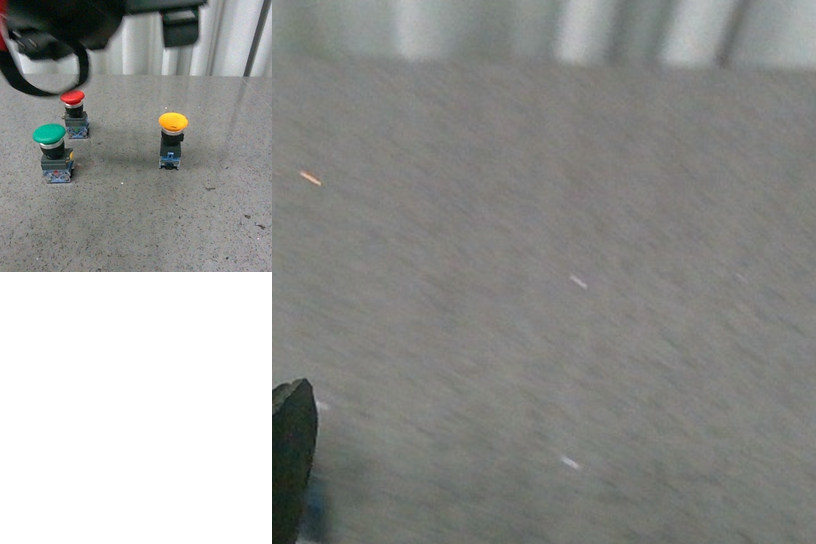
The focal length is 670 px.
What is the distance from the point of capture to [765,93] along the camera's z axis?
20.04 inches

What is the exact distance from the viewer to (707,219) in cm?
40.7

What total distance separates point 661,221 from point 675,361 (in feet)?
0.323

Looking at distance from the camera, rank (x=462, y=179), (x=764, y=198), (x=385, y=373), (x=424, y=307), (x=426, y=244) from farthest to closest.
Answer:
(x=764, y=198) → (x=462, y=179) → (x=426, y=244) → (x=424, y=307) → (x=385, y=373)

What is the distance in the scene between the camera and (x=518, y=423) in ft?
0.986

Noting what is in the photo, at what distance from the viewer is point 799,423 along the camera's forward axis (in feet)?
1.057

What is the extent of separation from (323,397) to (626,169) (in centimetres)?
23.4

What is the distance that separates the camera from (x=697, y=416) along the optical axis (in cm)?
31.7

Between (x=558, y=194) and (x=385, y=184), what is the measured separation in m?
0.102

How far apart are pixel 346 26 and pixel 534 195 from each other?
0.186 metres

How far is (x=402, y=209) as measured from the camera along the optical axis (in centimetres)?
37.4

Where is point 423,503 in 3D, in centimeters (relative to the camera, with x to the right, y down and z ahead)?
(-4.9, 9.3, 27.1)

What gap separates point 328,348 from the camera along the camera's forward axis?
309mm

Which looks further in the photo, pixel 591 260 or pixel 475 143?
pixel 475 143

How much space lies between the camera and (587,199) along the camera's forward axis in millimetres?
404

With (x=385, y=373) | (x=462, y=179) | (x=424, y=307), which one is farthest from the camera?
(x=462, y=179)

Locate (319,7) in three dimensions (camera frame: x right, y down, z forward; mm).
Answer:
(-150, -177, 440)

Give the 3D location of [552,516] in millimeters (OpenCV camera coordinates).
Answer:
(3, 99, 276)

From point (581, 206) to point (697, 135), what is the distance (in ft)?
0.391

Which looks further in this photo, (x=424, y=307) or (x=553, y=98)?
(x=553, y=98)

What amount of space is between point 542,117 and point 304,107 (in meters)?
0.155

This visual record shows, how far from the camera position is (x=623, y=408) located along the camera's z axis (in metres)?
0.314

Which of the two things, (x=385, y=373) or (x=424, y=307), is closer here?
(x=385, y=373)
